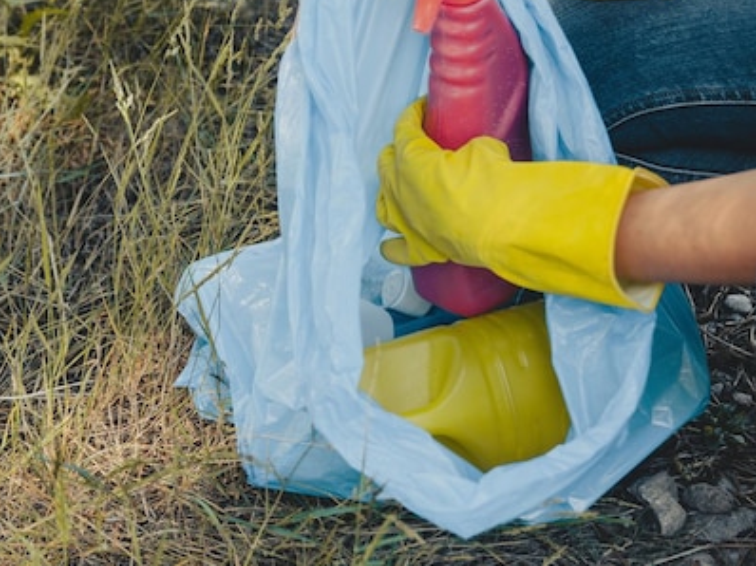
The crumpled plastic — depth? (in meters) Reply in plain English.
From the lens, the crumpled plastic is about 1.37 metres away.
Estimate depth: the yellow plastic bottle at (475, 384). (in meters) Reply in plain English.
The yellow plastic bottle at (475, 384) has a depth from the camera of 1.41 metres.
